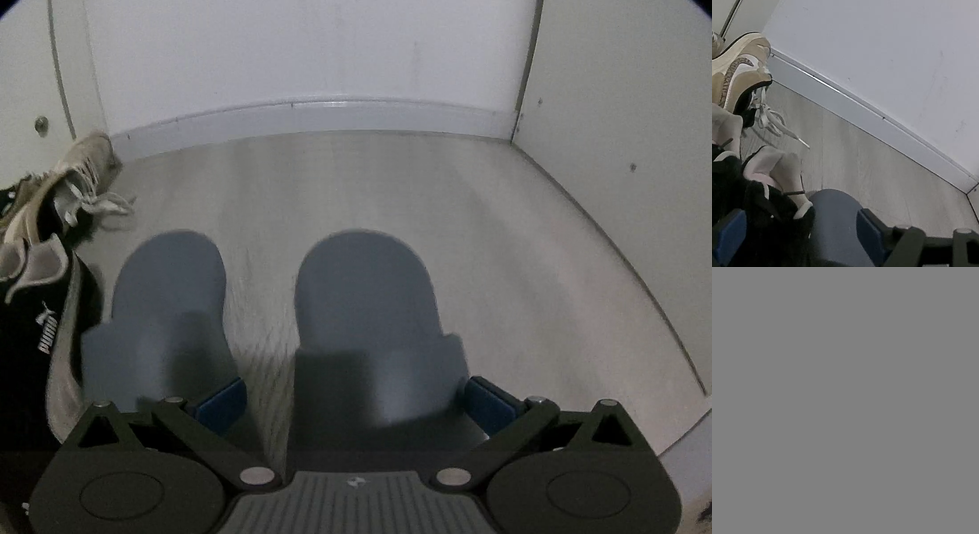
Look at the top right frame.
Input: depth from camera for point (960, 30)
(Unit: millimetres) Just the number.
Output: 537
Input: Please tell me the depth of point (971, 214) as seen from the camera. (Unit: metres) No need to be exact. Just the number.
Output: 0.70
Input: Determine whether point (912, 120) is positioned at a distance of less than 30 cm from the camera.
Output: no
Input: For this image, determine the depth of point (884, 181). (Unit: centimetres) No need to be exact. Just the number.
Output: 53
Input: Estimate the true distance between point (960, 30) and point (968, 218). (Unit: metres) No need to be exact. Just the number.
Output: 0.47
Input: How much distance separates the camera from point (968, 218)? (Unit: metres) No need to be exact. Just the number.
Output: 0.67
